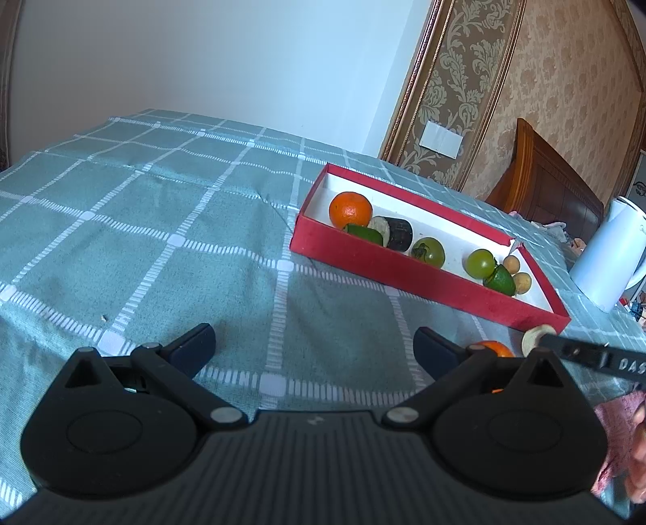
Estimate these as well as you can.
### Give me the direct distance from point column 151, row 232 to point column 482, row 307. I need it in cm. Roughly is fine.
29 cm

### Say the depth of point column 284, row 407. I need it in cm. Roughly is fine.
13 cm

### How much distance separates the camera from point column 195, row 22, in cm? Roughly is fine.
57 cm

